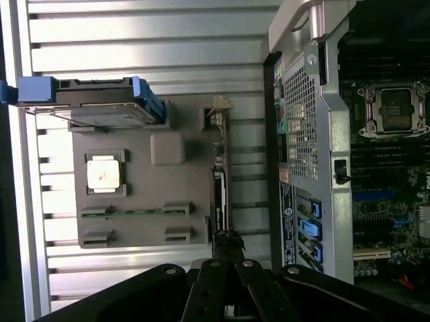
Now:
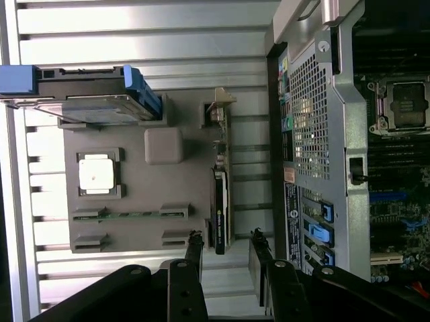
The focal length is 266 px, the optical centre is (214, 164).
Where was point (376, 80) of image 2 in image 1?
[366, 86]
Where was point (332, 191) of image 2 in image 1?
[319, 190]
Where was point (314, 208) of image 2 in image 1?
[307, 206]
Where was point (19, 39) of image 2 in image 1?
[31, 48]
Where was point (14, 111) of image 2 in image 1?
[26, 114]
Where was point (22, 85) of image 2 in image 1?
[42, 94]
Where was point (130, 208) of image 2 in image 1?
[134, 206]
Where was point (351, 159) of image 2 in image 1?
[335, 161]
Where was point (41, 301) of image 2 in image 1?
[51, 293]
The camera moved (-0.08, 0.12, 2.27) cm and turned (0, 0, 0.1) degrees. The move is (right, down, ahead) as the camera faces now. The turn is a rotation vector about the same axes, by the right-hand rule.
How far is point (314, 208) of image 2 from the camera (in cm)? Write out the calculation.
Match in image 1: (307, 206)
Lens distortion: small
With the camera's turn undone = (307, 206) rotated by (0, 0, -0.1) degrees = (307, 206)
Disparity in x = 307 − 314 = -7 px, too small to triangulate
Depth ≈ 28.2 cm
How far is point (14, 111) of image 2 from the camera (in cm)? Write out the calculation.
Match in image 1: (26, 114)
Lens distortion: small
With the camera's turn undone = (26, 114) rotated by (0, 0, -0.1) degrees = (26, 114)
Disparity in x = 26 − 14 = 12 px
Pixels from centre = 26 − 214 = -188 px
Depth = (focal length × move right − pixels from centre × move ahead) / disparity = (266 × (-0.08) − (-188) × 2.27) / 12 = (-21.28 − (-426.76)) / 12 = 405.48 / 12 = 33.8 cm
